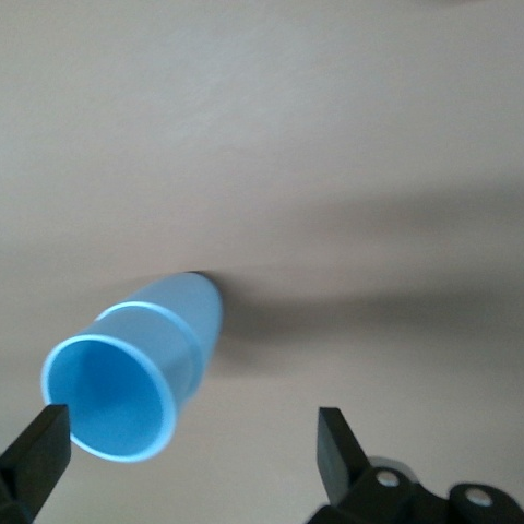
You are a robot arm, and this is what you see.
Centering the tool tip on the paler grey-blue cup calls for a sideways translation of 53 mm left.
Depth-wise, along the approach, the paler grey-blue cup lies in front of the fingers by 114 mm.
